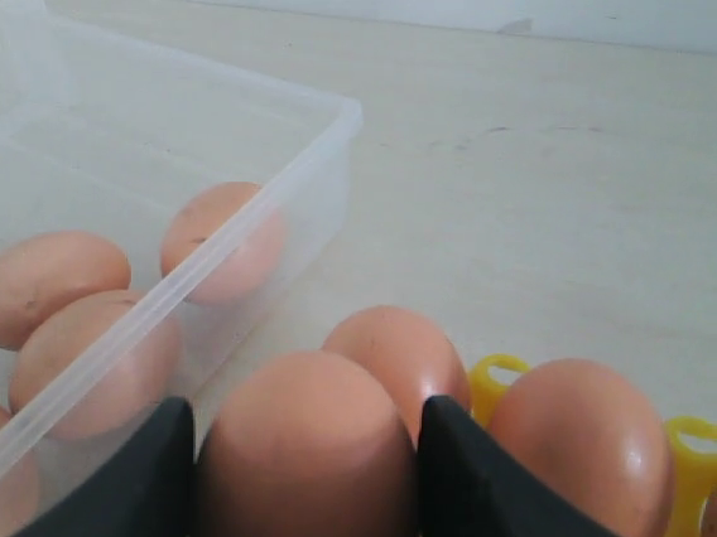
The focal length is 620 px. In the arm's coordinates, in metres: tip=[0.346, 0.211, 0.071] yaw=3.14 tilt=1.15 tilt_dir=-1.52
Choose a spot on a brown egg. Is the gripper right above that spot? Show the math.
Brown egg: pixel (302, 504)
Where the gripper would land: (307, 441)
Offset right in the image ≈ 0.001 m
Offset up in the image ≈ -0.022 m
Image right, in the arm's axes = (cos(yaw), sin(yaw)) = (cos(3.14), sin(3.14)) = (-1.000, 0.002)
Image up, in the arm's axes = (-sin(yaw), cos(yaw)) = (-0.002, -1.000)
Move = offset right * image right + offset up * image up = 0.001 * (-1.000, 0.002) + (-0.022) * (-0.002, -1.000) = (-0.001, 0.022) m
Goal = tip + move = (0.346, 0.211) + (-0.001, 0.022) = (0.345, 0.233) m
Distance to move = sqrt((-0.001)^2 + 0.022^2) = 0.022 m
Lined up (within 0.02 m)? 0.022 >= 0.02, so no
